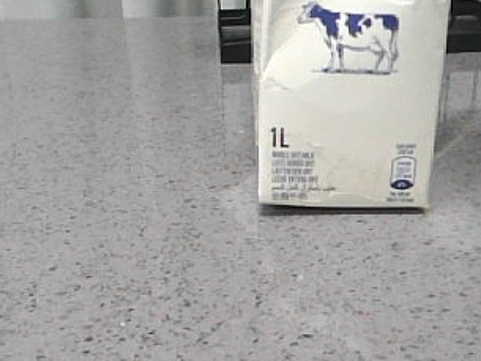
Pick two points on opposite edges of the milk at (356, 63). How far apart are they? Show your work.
Real size ≈ 7.3 cm
Edges: (254, 63), (442, 63)
Apparent size = 442 - 254 = 188 px
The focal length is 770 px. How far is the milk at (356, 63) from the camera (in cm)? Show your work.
Depth = focal length × real size / apparent size = 770 × 7.3 / 188 = 29.9 cm
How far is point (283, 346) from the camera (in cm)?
25.0
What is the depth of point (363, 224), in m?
0.33
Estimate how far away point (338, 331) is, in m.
0.26
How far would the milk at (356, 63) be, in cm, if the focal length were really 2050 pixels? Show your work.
Depth = focal length × real size / apparent size = 2050 × 7.3 / 188 = 79.6 cm
